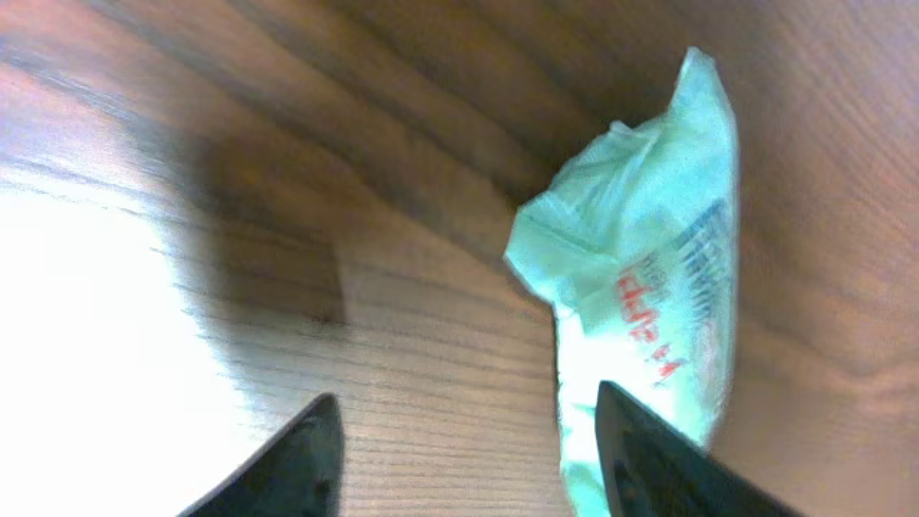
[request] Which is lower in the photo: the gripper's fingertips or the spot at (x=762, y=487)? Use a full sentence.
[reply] The spot at (x=762, y=487) is lower in the photo.
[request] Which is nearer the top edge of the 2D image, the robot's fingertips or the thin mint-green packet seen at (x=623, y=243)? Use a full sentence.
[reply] The thin mint-green packet seen at (x=623, y=243) is nearer the top of the 2D image than the robot's fingertips.
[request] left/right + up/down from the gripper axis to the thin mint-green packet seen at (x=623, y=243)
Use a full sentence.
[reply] The sideways and vertical offset from the gripper's axis to the thin mint-green packet seen at (x=623, y=243) is 4.1 cm right and 2.7 cm up.
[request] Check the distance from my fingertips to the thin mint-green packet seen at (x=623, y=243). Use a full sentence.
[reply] The separation between the fingertips and the thin mint-green packet seen at (x=623, y=243) measures 5.9 cm.
